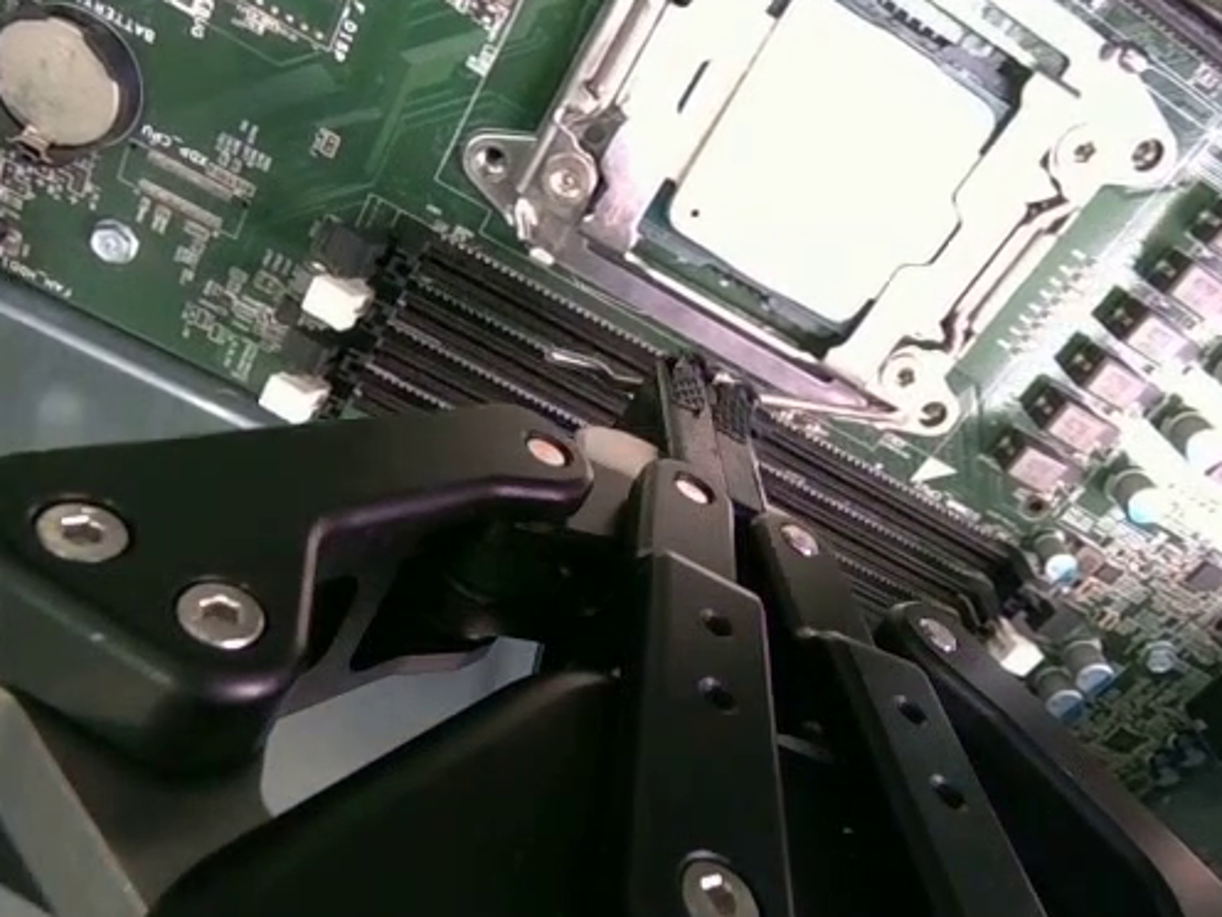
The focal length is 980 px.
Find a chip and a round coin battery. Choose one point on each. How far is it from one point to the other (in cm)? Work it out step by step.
Chip: pixel (824, 146), depth ≈ 15.4 cm
Round coin battery: pixel (60, 75), depth ≈ 15.3 cm
Gap in the image plane ≈ 12.2 cm
Depth gap = 15.4 - 15.3 = 0.1 cm
Distance = sqrt(gap in the image plane^2 + depth gap^2) = sqrt(12.2^2 + 0.1^2) = 12.2 cm
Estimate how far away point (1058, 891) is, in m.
0.095
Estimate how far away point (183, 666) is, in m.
0.067
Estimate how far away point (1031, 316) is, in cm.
17.6
